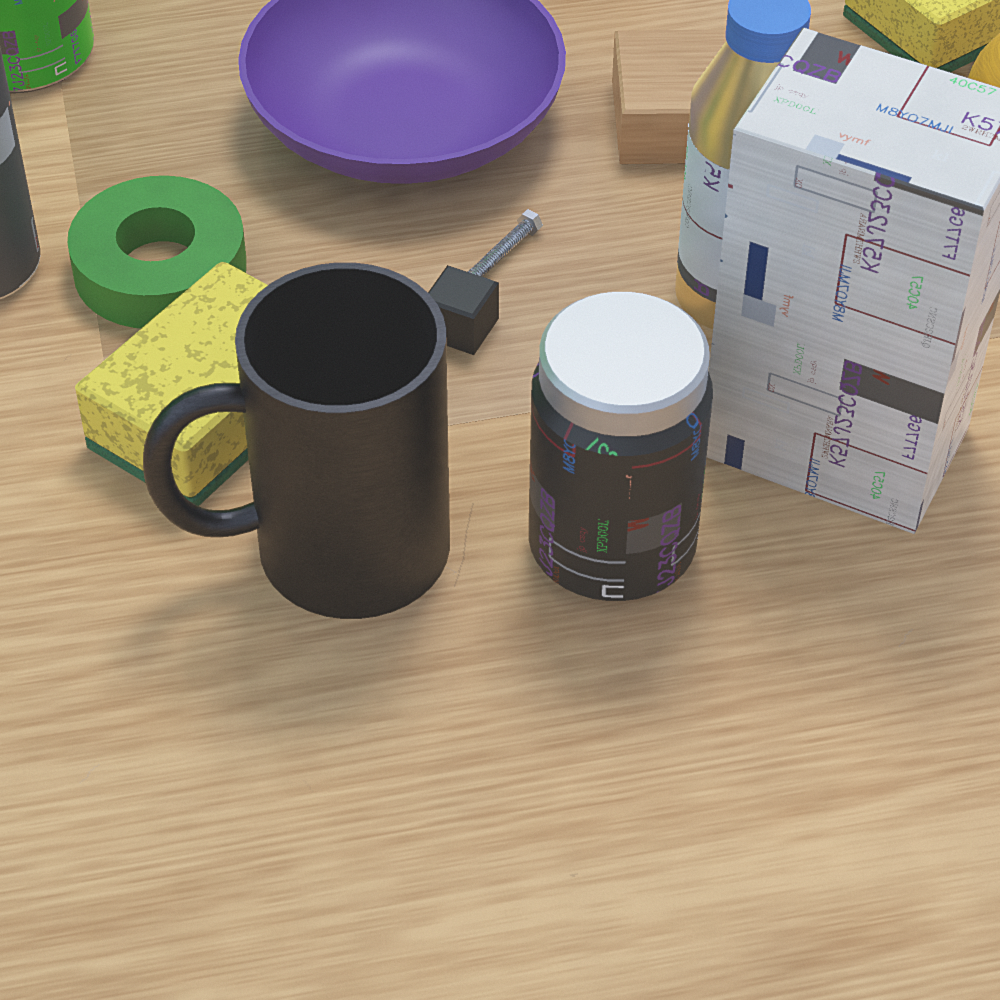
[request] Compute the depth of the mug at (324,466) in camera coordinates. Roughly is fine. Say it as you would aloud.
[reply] Seven hundred eighty millimetres
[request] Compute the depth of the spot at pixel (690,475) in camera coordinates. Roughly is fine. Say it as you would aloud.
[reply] Eight hundred six millimetres
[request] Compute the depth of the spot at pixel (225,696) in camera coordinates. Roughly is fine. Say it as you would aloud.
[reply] Eight hundred twenty millimetres
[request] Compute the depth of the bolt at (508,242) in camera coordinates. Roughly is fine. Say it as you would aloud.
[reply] Nine hundred sixty-one millimetres
